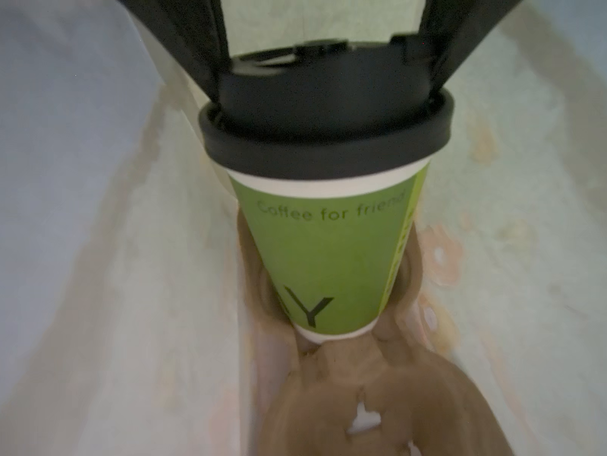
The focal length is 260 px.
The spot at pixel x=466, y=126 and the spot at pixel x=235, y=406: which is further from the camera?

the spot at pixel x=466, y=126

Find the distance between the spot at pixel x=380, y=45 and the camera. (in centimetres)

6.3cm

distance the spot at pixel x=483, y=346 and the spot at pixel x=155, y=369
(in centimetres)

21.5cm

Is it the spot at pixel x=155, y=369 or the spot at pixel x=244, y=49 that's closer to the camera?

the spot at pixel x=155, y=369

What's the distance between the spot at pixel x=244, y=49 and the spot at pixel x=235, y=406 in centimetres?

38.0cm

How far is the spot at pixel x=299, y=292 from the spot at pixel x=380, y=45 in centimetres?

8.7cm

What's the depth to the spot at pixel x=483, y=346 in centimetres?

15.5cm

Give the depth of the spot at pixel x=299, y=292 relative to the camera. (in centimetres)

11.3cm

